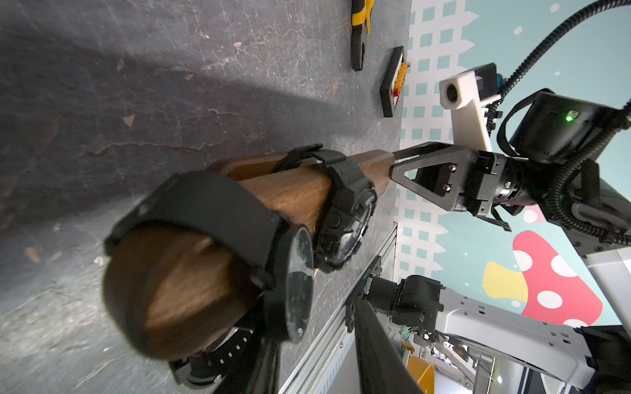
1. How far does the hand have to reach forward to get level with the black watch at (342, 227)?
3.0 cm.
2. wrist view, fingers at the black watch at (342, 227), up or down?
Up.
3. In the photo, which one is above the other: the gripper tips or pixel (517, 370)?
The gripper tips.
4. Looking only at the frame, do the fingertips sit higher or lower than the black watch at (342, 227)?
Lower.
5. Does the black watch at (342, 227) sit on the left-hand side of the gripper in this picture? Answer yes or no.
No.
